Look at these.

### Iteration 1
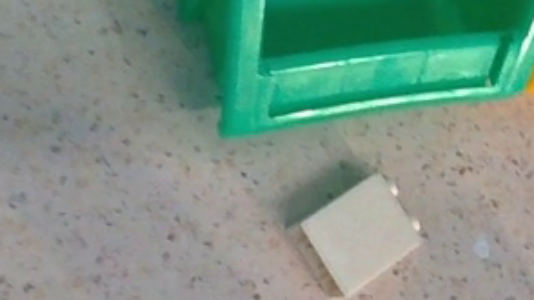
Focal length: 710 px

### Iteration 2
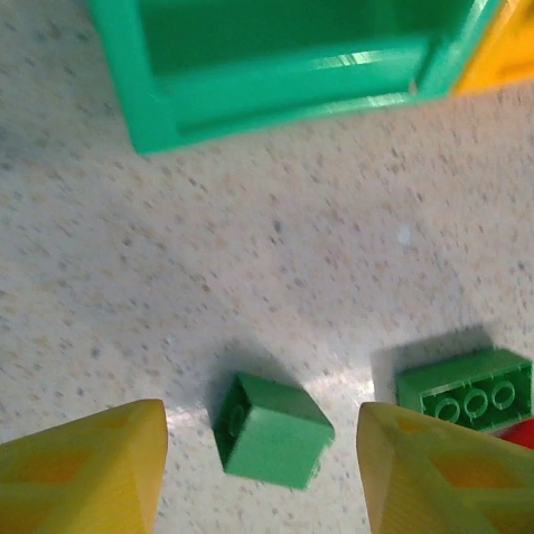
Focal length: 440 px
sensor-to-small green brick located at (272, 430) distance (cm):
17.5
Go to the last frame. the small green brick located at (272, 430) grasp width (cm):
5.2
